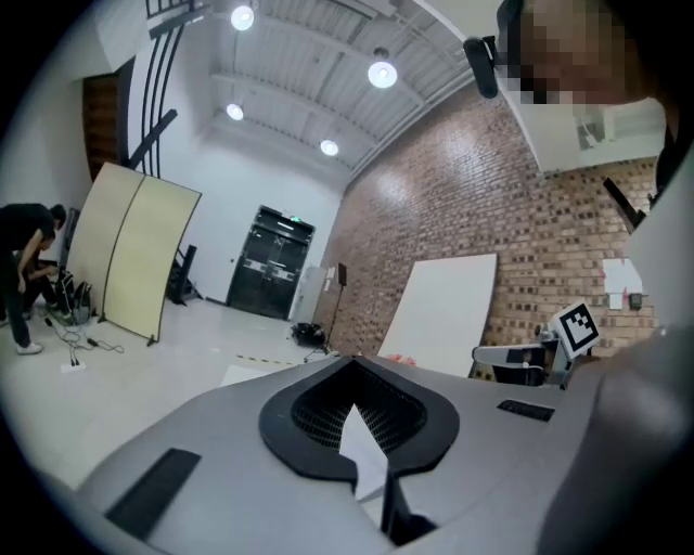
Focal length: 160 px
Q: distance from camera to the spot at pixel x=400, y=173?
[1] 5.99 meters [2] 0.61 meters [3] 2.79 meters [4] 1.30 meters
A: 3
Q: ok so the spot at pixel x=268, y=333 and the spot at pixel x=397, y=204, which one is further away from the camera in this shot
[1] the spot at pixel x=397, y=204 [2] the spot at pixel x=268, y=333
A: 2
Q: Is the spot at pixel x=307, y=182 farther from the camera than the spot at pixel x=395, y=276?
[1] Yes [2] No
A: 1
